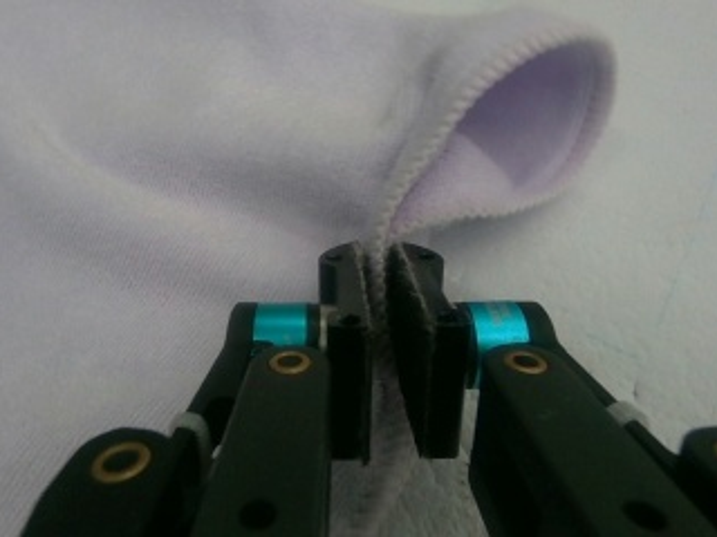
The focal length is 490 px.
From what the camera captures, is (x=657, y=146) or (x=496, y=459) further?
(x=657, y=146)

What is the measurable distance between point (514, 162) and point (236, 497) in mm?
98

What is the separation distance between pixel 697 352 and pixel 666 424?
0.02 m

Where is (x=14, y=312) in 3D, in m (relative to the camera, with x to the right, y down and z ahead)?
(-0.089, 0.011, 0.119)

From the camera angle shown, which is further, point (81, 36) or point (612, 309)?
point (81, 36)

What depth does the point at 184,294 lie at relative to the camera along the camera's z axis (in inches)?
4.68

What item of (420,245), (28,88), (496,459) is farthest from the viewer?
(28,88)

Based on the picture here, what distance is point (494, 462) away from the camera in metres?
0.07

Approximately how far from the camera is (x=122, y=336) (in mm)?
114

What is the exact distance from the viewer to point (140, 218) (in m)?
0.13

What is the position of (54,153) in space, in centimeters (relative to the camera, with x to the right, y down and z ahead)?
(-9.5, -3.6, 14.5)

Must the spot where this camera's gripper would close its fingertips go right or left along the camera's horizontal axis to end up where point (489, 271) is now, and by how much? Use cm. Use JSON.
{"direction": "right", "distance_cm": 2.9}

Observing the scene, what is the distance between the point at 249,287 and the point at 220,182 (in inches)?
1.50

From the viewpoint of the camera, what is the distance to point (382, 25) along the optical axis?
16.0cm

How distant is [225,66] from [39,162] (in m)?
0.07

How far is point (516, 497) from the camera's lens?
0.06 m

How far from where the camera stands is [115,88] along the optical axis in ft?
0.52

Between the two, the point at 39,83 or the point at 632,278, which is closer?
the point at 632,278

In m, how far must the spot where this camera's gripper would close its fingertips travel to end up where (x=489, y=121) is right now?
0.05

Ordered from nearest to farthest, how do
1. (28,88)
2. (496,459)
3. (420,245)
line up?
(496,459), (420,245), (28,88)

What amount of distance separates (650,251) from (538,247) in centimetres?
2.5

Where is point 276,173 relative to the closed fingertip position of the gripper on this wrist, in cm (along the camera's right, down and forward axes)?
(-2.3, -3.1, 1.4)

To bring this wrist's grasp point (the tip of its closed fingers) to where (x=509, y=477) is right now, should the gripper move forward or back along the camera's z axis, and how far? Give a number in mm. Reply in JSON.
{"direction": "back", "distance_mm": 48}

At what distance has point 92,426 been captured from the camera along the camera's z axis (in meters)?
0.10

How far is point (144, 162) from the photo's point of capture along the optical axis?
0.14 m

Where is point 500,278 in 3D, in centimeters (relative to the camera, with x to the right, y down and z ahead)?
(3.3, 0.2, 11.6)

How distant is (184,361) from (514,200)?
3.24 inches
